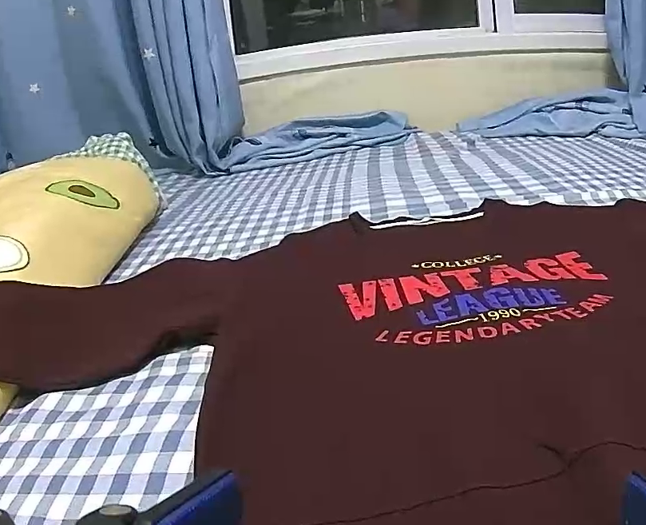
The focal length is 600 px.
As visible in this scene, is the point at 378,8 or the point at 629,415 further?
the point at 378,8

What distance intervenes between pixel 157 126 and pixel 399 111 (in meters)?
0.708

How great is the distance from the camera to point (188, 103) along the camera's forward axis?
155.1cm

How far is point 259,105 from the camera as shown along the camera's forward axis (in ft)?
5.701

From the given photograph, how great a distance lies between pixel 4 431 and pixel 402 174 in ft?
2.915

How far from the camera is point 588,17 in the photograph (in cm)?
160.2

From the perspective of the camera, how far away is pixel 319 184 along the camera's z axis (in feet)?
3.898

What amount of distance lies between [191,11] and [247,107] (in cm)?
35.8

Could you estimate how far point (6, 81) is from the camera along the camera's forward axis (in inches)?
64.47

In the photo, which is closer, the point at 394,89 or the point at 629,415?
the point at 629,415

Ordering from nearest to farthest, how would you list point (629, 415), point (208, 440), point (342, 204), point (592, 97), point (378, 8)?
point (629, 415) < point (208, 440) < point (342, 204) < point (592, 97) < point (378, 8)

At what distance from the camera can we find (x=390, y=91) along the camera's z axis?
67.40 inches

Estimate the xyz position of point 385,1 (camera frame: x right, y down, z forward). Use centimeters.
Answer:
(16.6, -82.6, 174.7)

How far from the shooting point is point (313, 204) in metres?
1.008

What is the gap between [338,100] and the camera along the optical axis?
67.95 inches

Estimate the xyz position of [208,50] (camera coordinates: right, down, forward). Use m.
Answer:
(-0.328, -0.578, 1.540)

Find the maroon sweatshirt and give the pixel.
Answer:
(450, 387)

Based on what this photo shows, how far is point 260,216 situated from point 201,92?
72.5cm
